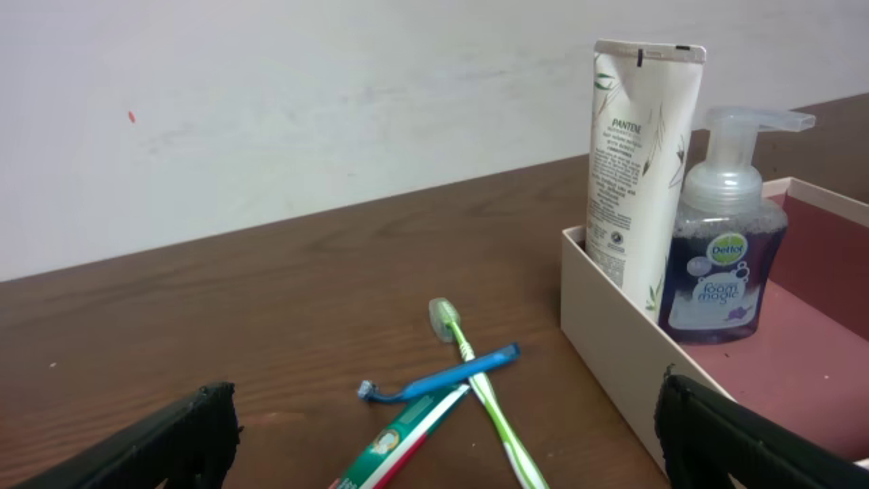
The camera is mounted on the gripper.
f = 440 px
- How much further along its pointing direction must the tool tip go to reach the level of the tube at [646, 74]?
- About 16.9 cm.
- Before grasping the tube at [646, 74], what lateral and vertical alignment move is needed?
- Right: 10.7 cm and up: 5.2 cm.
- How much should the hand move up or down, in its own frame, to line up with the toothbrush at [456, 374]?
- Down: 14.7 cm.
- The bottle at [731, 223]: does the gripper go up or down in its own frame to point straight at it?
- Down.
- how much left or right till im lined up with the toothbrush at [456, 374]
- Right: 1.3 cm.
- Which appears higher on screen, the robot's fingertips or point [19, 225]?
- Point [19, 225].
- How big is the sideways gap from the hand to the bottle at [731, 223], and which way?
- Right: 18.3 cm.
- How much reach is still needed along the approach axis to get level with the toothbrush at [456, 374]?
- About 17.0 cm.
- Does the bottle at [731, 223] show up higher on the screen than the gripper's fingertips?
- Yes.
